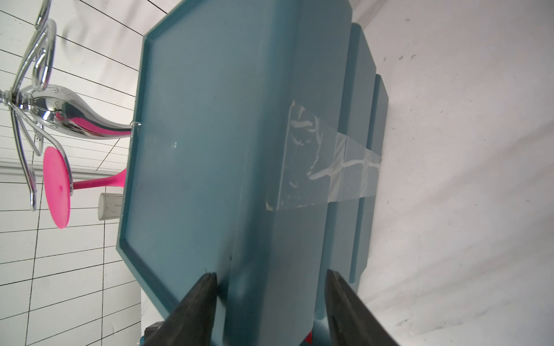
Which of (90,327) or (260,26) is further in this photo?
(90,327)

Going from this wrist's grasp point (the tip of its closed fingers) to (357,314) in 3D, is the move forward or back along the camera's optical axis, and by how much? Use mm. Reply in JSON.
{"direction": "back", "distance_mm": 29}

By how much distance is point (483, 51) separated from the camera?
203mm

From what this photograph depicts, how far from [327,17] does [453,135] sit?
0.674ft

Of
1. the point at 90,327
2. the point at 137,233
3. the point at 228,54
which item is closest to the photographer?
the point at 228,54

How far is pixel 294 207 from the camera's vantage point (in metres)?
0.095

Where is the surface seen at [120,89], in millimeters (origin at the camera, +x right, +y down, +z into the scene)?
(-320, -167, 413)

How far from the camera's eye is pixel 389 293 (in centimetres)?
23.5

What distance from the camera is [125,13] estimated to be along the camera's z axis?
285 millimetres

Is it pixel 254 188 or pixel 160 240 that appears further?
pixel 160 240

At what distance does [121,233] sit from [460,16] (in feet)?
1.400

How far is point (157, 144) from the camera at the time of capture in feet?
0.550

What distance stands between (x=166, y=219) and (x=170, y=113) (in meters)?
0.078

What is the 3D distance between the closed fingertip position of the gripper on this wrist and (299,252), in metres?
0.020

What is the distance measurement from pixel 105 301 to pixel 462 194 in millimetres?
1052

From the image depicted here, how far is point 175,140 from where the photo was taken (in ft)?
0.483

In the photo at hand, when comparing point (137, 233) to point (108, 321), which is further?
point (108, 321)

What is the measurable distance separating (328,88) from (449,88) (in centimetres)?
20.4

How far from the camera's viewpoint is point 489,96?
0.198 meters

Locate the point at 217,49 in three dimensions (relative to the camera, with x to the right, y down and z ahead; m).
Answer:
(-0.033, -0.072, 0.121)

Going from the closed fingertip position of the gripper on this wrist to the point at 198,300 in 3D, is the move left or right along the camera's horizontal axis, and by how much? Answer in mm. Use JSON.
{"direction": "left", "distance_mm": 28}

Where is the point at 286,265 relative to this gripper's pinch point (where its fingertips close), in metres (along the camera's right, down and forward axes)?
(0.007, -0.008, 0.000)

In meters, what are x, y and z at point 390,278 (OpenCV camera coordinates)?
(0.147, 0.119, 0.236)

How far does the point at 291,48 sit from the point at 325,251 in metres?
0.116

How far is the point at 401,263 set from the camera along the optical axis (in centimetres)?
23.1

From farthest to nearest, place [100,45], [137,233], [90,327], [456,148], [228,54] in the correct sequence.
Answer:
[90,327], [100,45], [456,148], [137,233], [228,54]

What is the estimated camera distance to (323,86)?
10.7cm
